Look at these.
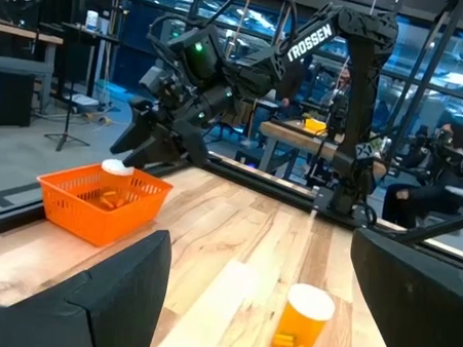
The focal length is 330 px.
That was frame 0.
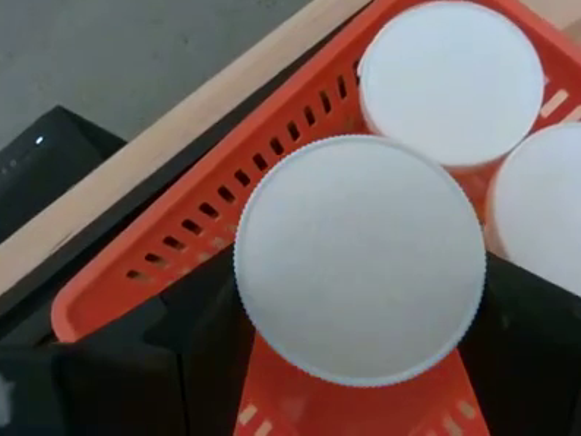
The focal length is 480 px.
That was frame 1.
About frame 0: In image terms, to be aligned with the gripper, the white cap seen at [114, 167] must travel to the right.
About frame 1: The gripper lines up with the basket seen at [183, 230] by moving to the left.
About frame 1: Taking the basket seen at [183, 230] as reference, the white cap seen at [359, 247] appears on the right side in the photo.
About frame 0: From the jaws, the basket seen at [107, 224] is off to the left as seen in the photo.
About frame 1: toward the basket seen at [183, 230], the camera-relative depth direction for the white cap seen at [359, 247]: farther
